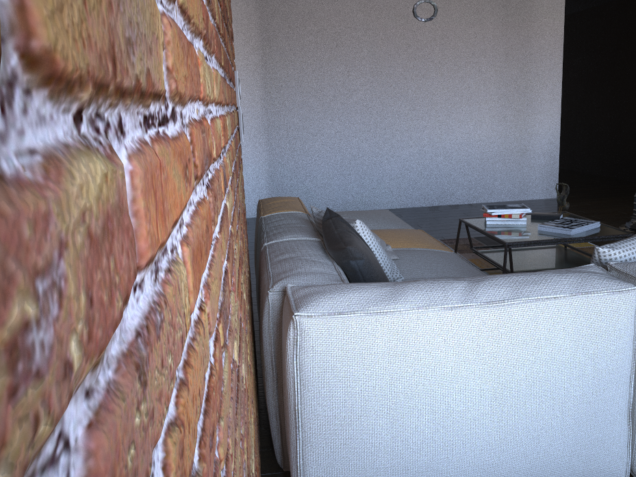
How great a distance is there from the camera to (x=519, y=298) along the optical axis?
1723 millimetres

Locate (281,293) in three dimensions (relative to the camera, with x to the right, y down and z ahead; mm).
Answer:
(-115, 175, 1923)

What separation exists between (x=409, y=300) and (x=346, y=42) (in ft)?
17.5

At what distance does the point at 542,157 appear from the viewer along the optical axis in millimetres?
7034

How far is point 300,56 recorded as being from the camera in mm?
6499

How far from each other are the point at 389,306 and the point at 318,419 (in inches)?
14.7

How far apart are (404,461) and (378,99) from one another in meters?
5.44

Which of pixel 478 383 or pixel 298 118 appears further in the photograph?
pixel 298 118

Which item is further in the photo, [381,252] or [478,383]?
[381,252]

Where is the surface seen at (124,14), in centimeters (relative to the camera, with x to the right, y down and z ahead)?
(-7, -8, 22)

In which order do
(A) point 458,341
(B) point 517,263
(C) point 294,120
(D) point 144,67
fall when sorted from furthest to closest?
(C) point 294,120 > (B) point 517,263 > (A) point 458,341 > (D) point 144,67

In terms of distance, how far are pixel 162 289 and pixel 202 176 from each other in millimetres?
253

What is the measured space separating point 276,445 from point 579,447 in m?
0.95

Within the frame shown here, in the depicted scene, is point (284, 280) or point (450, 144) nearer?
point (284, 280)

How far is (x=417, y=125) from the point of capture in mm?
6793

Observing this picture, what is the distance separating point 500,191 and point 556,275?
5.47 metres

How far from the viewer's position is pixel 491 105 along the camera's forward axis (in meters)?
6.84

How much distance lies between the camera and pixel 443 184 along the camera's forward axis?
697 cm

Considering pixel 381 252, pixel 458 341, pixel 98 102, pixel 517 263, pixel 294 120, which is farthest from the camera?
pixel 294 120

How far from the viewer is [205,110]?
0.67 metres

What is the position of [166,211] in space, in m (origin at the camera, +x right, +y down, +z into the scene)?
(-0.07, -0.01, 0.29)

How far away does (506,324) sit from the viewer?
5.57 ft

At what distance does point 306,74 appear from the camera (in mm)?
6546
